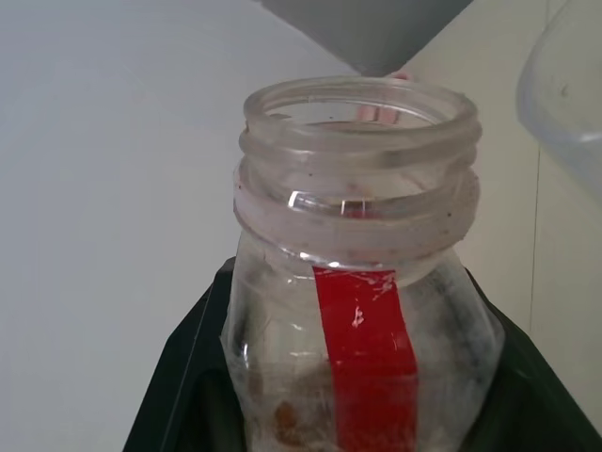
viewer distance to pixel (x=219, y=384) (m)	0.06
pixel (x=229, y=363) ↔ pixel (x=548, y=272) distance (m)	0.27
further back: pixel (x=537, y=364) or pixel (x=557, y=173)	pixel (x=557, y=173)
